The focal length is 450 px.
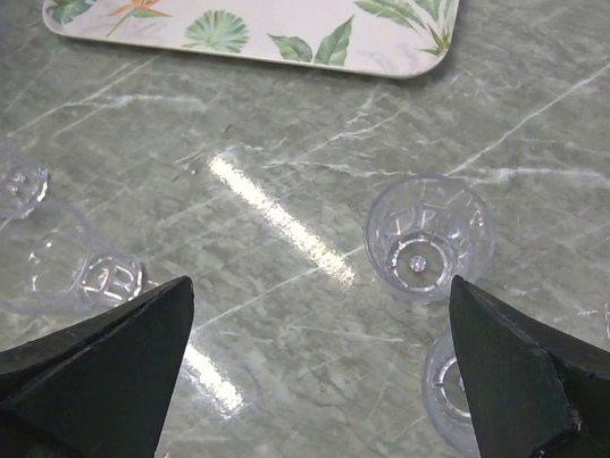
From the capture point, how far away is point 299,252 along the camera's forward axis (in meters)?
0.389

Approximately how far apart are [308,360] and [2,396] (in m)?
0.306

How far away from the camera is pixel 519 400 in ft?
0.288

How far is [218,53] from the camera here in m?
0.464

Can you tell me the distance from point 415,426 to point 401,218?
0.537 feet

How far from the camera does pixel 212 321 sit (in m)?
0.384

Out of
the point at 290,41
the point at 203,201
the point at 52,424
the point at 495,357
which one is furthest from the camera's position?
the point at 290,41

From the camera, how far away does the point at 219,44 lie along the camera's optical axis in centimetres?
47.0

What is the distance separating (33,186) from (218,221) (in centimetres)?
20.1

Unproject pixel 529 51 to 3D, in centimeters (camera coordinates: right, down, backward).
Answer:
(21.5, -17.0, -41.3)

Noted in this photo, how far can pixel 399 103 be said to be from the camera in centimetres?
41.9

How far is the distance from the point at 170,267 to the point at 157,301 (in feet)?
0.969

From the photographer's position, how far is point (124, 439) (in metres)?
0.104

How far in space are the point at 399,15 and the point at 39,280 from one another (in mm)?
430

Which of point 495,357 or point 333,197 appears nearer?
point 495,357

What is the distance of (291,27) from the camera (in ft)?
1.512

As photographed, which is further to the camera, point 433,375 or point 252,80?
point 252,80

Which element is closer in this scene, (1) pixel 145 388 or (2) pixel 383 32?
(1) pixel 145 388

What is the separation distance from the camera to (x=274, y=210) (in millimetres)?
406

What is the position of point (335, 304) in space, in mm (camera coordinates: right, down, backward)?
(26, 62, -370)

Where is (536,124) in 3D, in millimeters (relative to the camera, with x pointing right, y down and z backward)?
(209, -94, -388)

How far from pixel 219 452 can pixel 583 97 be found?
1.431 ft

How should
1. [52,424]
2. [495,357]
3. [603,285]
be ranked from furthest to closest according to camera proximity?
[603,285], [495,357], [52,424]
